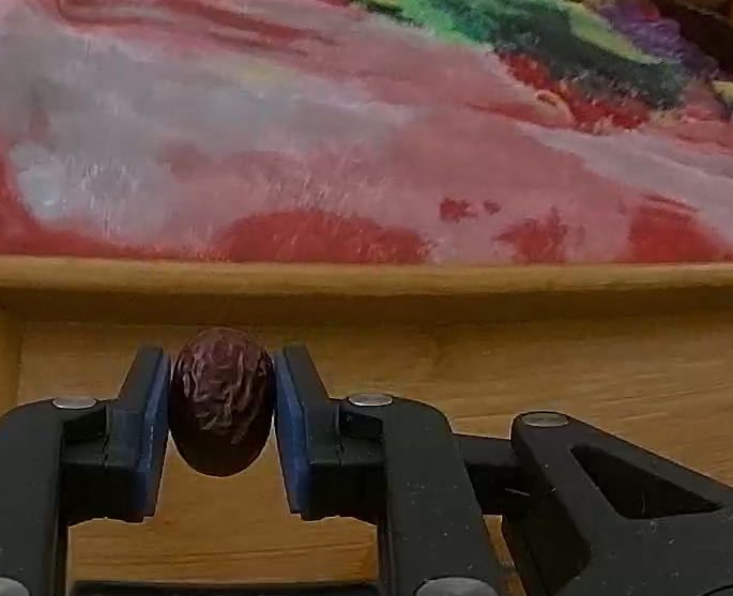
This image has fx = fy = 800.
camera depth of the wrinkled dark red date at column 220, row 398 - 133 mm
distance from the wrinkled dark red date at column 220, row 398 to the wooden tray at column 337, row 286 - 106 mm
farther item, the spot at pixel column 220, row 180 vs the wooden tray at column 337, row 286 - The spot at pixel column 220, row 180
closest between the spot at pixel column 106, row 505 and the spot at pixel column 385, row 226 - The spot at pixel column 106, row 505
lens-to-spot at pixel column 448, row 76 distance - 357 mm
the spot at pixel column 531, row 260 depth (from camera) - 303 mm
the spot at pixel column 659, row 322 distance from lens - 286 mm
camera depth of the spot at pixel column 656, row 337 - 282 mm
